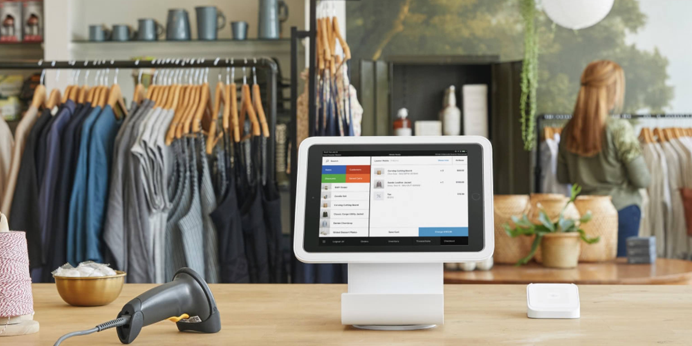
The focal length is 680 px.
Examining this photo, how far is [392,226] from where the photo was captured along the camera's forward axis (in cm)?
113

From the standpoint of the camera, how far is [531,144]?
405 cm

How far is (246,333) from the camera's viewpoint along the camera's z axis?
1.10m

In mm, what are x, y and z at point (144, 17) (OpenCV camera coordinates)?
(-1256, -971, 4345)

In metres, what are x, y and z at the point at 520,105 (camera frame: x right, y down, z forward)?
(1.05, -0.41, 4.06)

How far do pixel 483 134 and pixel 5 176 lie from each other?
8.70 feet

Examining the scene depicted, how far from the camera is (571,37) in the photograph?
15.2 ft

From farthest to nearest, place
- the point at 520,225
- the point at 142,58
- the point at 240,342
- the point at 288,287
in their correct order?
the point at 142,58
the point at 520,225
the point at 288,287
the point at 240,342

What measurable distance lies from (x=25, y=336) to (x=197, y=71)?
2.93 meters

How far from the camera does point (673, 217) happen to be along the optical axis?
14.2 ft

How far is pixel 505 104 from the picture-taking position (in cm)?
419

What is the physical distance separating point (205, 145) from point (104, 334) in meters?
1.88

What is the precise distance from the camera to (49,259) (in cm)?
270

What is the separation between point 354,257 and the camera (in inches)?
44.2

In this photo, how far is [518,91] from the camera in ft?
13.5

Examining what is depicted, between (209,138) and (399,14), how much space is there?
88.1 inches

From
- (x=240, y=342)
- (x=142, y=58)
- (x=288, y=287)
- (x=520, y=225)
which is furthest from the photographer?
(x=142, y=58)

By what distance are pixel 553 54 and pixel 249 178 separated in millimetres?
2681

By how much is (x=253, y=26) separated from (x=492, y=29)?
5.30 ft

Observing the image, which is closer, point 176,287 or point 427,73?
point 176,287

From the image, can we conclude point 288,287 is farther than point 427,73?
No

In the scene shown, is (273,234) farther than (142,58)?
No

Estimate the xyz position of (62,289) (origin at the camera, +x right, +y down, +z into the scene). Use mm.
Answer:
(-542, 223, 1333)
